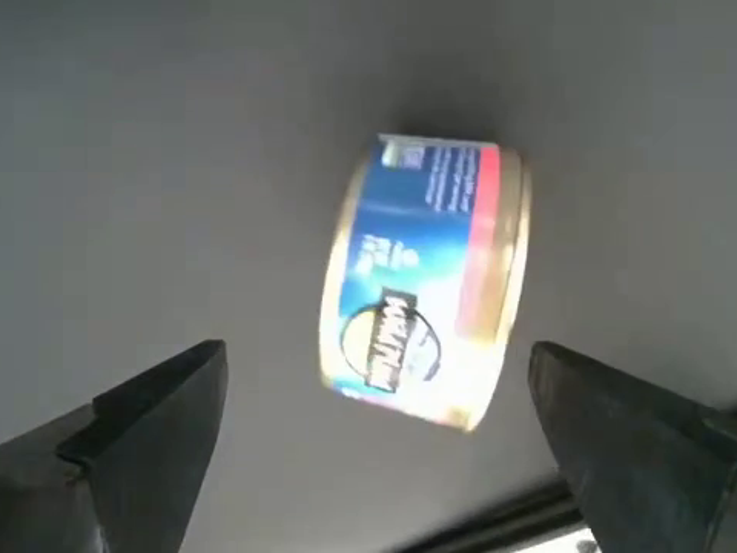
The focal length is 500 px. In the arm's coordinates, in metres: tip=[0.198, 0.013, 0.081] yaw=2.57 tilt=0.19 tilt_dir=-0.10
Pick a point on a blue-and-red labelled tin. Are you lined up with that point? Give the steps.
Blue-and-red labelled tin: at (430, 243)
Where the gripper would land: (388, 338)
Gap right in the picture ≈ 0.008 m
Gap up in the picture ≈ 0.022 m
Picture right, in the arm's axes = (cos(yaw), sin(yaw)) = (cos(2.57), sin(2.57)) = (-0.841, 0.541)
Picture up, in the arm's axes = (-sin(yaw), cos(yaw)) = (-0.541, -0.841)
Move = gap right × picture right + gap up × picture up = 0.008 × (-0.841, 0.541) + 0.022 × (-0.541, -0.841) = (-0.019, -0.014) m
New position = tip + move = (0.198, 0.013) + (-0.019, -0.014) = (0.179, -0.001) m
Distance to move = √((-0.019)² + (-0.014)²) = 0.024 m
Lined up (within 0.02 m)? 0.024 ≥ 0.02, so no
